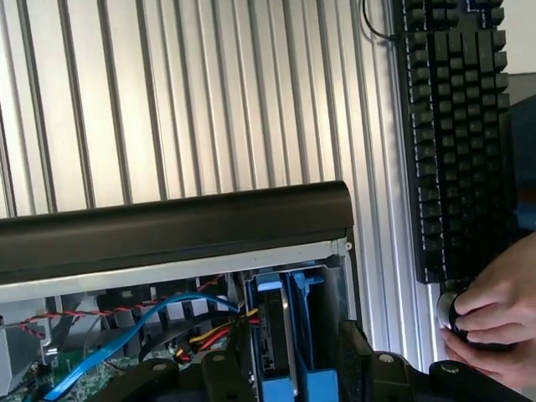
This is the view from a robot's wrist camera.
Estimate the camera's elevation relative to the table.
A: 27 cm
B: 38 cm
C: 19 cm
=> B
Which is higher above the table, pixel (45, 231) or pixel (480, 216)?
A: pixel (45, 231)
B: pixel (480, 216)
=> A
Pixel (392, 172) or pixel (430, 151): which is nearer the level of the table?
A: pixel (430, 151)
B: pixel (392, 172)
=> B
